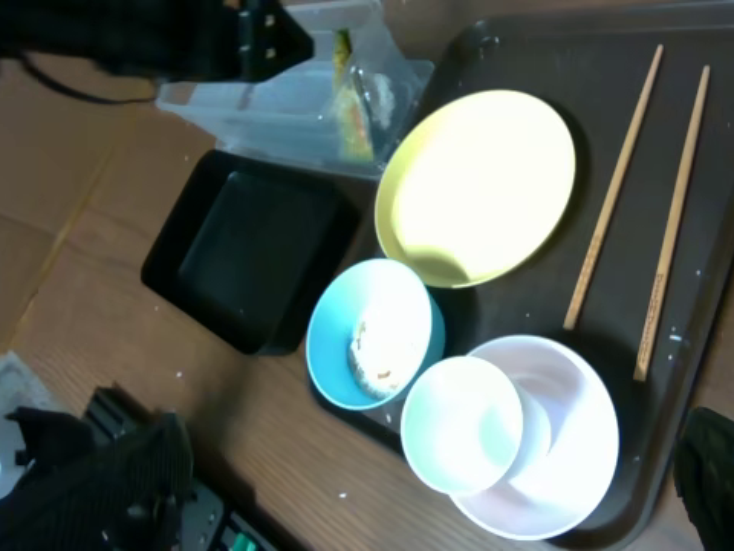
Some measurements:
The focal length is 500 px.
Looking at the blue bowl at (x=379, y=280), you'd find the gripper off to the right in this shot.
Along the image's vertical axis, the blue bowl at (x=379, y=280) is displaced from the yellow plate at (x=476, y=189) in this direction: down.
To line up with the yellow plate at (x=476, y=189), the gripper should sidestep right.
